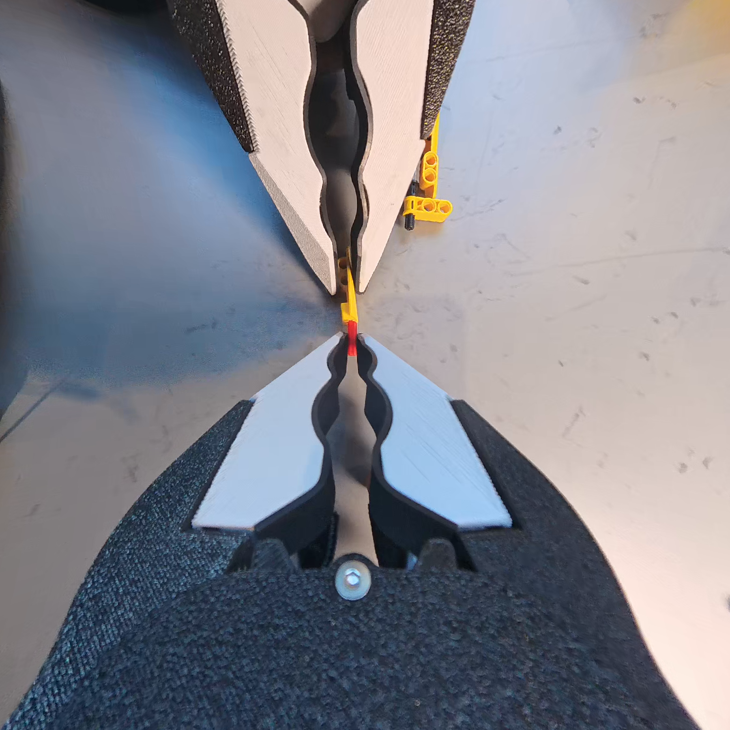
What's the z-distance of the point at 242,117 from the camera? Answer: 10.8cm.
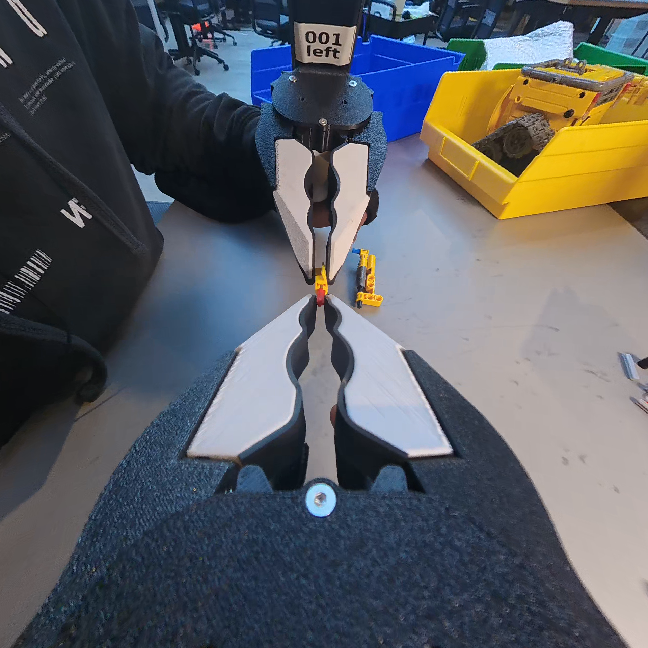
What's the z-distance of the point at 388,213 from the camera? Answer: 34.5cm.
